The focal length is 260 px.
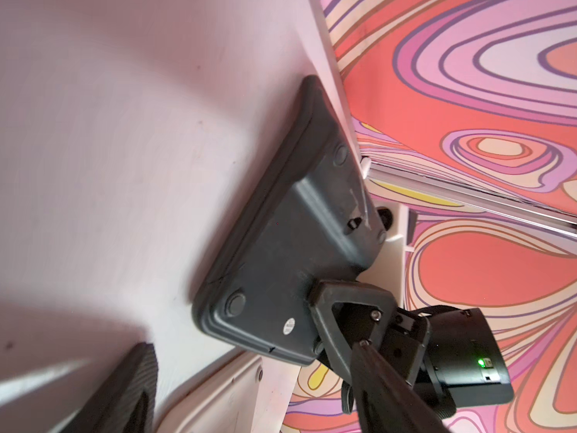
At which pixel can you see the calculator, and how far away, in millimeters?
(288,258), 144 millimeters

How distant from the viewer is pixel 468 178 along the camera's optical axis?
0.546 meters

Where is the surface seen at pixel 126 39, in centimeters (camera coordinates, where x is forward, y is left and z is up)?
(5.8, 3.8, 3.9)

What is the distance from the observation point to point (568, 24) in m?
0.164

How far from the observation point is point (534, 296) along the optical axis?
573mm

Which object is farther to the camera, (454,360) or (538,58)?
(454,360)

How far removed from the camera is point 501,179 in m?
0.492

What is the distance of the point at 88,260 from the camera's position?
0.065 meters

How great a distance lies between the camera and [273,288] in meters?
0.140

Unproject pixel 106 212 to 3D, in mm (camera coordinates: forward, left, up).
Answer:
(65, 49, 1)

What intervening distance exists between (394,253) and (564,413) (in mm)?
627

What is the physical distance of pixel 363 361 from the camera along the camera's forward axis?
0.290 feet

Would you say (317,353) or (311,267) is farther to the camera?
(317,353)

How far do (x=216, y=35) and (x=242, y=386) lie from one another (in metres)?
0.194

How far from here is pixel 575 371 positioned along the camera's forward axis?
0.549m

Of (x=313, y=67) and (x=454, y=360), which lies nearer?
(x=313, y=67)

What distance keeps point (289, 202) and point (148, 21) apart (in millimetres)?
87

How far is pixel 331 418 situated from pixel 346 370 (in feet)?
2.088
